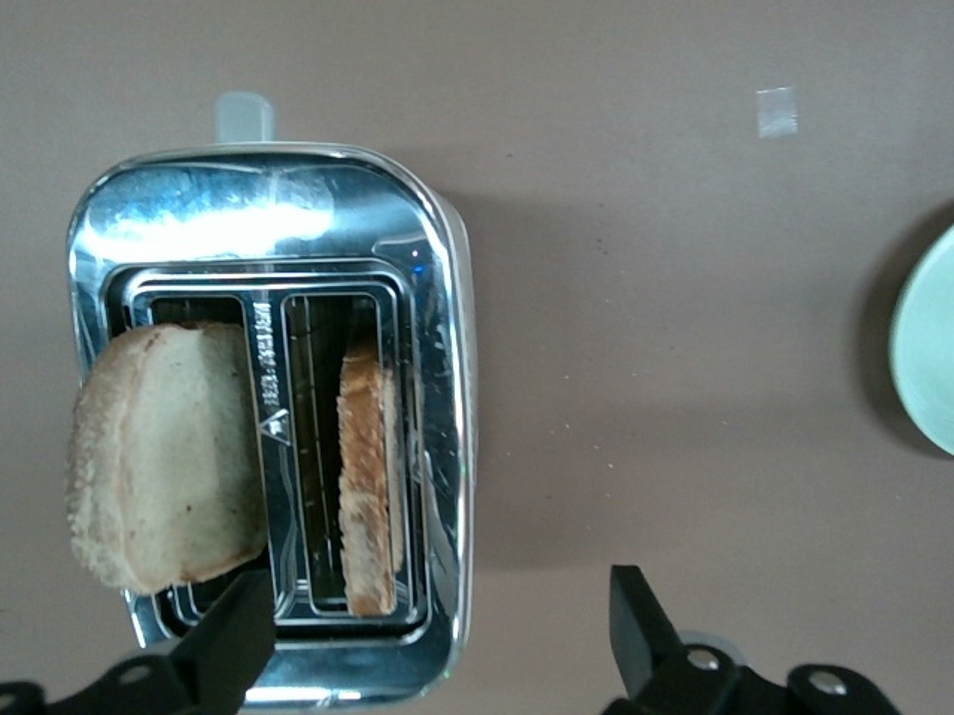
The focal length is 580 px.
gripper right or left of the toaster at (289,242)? right
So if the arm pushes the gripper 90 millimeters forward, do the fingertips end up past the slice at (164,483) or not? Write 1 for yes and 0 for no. 1
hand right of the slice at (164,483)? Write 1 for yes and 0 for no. 1
